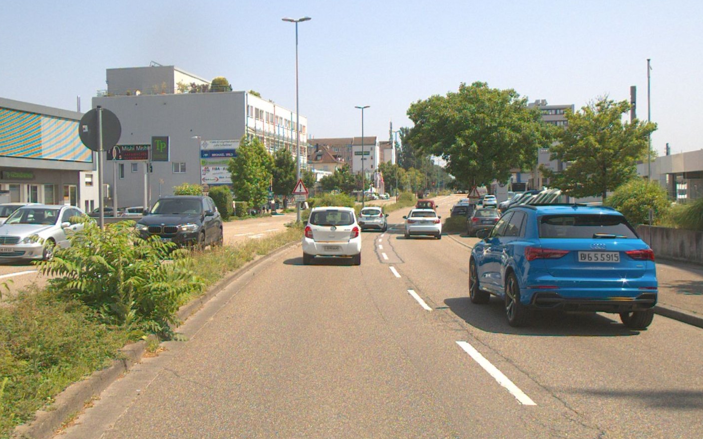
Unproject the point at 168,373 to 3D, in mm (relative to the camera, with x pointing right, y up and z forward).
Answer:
(-1679, -1348, 7357)

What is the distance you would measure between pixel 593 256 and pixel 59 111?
4713 centimetres

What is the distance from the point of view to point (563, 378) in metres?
7.43

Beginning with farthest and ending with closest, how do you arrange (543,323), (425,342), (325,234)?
(325,234)
(543,323)
(425,342)

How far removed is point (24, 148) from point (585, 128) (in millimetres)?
32879

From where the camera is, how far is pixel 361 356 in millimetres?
8398

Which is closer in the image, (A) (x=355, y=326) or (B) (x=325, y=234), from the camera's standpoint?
(A) (x=355, y=326)

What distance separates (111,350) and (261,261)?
14516mm

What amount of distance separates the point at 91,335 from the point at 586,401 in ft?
14.6

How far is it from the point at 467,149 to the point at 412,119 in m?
10.7

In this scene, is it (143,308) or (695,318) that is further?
(695,318)

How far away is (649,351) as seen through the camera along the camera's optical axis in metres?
8.86

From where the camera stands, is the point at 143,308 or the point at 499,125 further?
the point at 499,125

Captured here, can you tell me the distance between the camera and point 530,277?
999 cm

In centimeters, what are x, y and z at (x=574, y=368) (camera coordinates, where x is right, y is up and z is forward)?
(214, -137, 787)

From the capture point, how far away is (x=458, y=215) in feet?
194

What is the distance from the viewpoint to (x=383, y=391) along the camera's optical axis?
6823 mm

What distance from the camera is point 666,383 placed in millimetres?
7264

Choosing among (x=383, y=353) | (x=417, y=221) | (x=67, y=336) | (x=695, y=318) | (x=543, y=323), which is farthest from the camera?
(x=417, y=221)

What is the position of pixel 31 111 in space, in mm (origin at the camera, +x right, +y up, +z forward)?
(-19400, 6240, 47878)

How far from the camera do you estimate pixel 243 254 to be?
71.3 feet

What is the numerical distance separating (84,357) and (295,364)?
2085mm

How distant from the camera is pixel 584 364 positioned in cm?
813
